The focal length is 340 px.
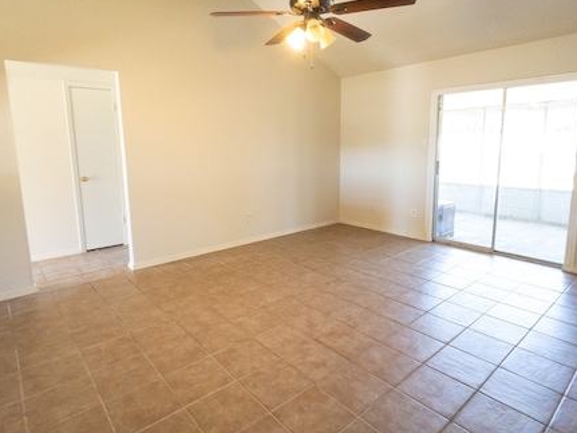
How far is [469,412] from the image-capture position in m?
1.88

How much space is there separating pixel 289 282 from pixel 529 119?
519 cm

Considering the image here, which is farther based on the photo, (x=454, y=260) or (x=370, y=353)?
(x=454, y=260)

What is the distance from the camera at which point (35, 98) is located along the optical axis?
4.11m

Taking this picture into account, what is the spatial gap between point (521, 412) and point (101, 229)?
4955 millimetres

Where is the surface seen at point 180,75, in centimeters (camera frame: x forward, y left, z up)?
(395, 128, 168)

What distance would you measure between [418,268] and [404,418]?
2323mm

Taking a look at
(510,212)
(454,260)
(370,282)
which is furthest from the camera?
(510,212)

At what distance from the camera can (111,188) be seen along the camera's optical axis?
4806mm

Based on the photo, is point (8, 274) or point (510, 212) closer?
point (8, 274)

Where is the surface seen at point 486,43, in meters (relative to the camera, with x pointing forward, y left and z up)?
(3.91, -2.37, 2.07)

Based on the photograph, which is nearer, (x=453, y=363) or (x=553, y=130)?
(x=453, y=363)

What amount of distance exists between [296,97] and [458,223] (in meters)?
3.65

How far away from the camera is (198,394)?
2.04m

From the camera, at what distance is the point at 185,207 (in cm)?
429

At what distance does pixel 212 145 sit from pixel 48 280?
2349 mm

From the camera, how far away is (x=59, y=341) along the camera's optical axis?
2.60 meters

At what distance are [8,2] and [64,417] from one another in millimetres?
3336

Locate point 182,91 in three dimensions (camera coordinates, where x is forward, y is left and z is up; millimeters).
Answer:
(4007, 1264, 1504)

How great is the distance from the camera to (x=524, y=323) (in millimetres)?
2732

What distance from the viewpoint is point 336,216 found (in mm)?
6250

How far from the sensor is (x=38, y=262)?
4.36 m

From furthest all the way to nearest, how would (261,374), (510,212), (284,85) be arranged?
(510,212)
(284,85)
(261,374)
